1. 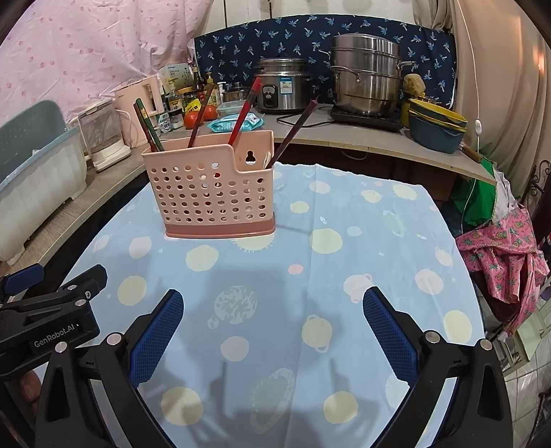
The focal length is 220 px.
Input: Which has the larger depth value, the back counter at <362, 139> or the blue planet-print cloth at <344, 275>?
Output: back counter
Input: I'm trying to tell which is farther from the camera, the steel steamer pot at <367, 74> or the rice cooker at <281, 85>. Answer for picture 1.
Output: rice cooker
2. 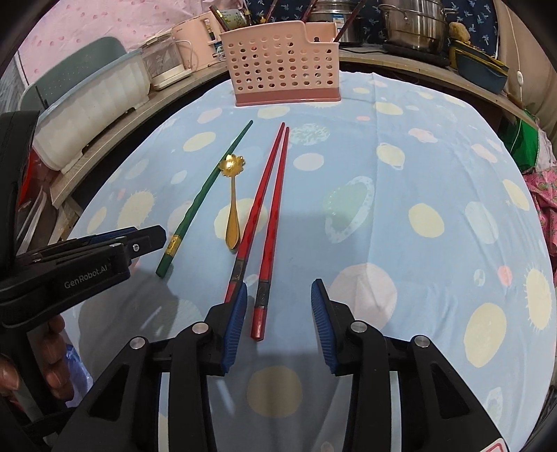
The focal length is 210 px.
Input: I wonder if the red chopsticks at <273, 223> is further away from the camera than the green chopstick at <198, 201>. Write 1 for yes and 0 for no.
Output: 0
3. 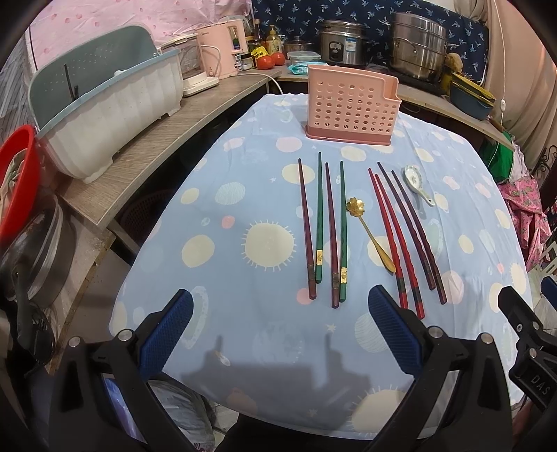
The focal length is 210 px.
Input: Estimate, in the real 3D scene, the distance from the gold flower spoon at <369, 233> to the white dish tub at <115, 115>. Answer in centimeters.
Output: 50.7
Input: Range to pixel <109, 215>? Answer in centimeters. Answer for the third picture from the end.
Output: 44.4
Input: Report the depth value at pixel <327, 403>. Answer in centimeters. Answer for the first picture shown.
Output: 15.6
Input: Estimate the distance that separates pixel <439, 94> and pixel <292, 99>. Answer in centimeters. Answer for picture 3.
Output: 73.2
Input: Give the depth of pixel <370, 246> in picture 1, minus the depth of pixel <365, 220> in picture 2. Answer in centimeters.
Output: 15.4
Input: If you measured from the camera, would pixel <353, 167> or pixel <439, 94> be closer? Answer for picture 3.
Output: pixel <353, 167>
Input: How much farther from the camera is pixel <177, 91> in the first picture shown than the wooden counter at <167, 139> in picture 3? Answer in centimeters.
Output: 60.6
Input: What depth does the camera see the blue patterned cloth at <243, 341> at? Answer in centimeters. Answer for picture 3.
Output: 19.7
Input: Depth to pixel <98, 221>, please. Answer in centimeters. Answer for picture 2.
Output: 23.0
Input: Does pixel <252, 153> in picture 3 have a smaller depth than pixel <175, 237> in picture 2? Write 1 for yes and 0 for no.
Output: 0
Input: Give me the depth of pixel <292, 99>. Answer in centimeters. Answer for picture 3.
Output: 53.8
